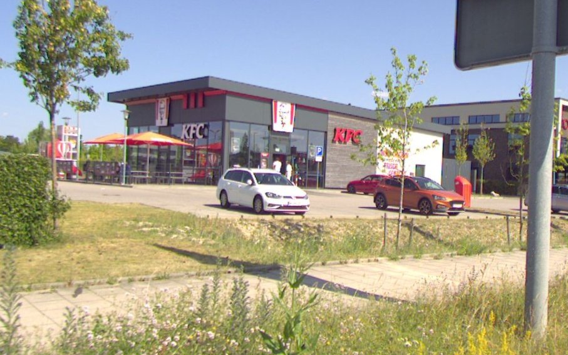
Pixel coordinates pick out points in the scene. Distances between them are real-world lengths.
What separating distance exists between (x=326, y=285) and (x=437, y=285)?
4.71 feet

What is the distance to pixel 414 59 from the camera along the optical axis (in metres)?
16.2

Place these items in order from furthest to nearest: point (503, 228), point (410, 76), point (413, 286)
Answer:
point (503, 228) > point (410, 76) > point (413, 286)

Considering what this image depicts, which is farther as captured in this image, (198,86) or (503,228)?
(198,86)

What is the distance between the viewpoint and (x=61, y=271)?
7.77m

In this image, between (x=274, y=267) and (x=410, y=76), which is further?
(x=410, y=76)

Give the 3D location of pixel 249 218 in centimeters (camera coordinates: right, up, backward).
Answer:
(-100, -118, -1863)

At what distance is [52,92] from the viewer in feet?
35.7

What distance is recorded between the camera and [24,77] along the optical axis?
10.8m

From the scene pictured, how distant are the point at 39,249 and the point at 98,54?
10.7 ft

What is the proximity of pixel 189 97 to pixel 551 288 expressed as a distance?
3753 centimetres

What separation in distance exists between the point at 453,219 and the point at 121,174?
22541mm

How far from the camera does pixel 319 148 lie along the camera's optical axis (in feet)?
140

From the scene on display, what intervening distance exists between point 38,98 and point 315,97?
33899 millimetres

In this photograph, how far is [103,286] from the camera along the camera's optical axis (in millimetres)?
7223

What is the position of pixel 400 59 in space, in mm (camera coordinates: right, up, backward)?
(2993, 2895, -15780)

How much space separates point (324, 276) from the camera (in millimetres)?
8327

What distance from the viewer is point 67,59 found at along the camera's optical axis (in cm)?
1149

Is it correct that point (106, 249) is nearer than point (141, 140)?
Yes

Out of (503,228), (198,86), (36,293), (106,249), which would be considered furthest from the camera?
(198,86)

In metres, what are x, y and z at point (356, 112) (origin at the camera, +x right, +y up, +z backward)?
(5.43, 4.68, -46.34)

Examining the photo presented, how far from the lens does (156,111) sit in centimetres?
4620

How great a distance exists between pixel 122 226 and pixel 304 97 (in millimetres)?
30997
